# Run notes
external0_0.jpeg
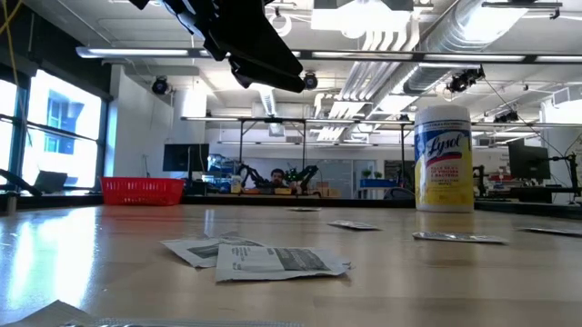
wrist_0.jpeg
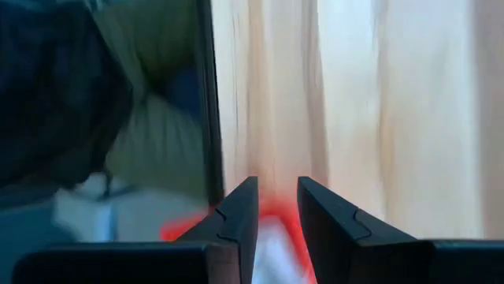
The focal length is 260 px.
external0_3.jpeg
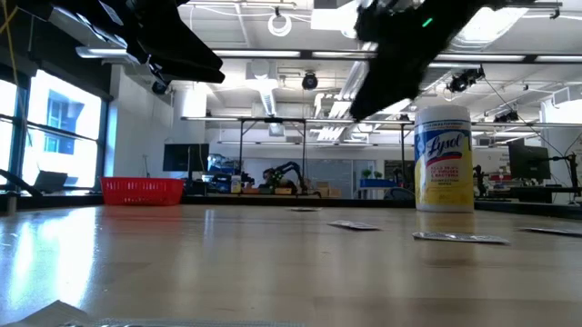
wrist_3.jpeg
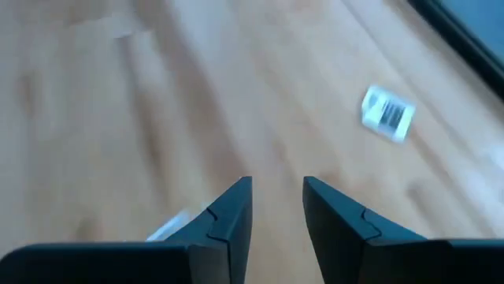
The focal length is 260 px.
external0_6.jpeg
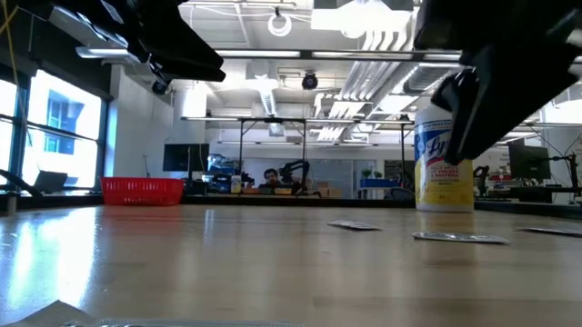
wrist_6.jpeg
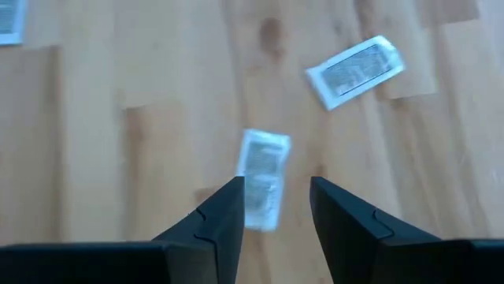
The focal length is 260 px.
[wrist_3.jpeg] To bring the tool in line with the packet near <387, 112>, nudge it right.
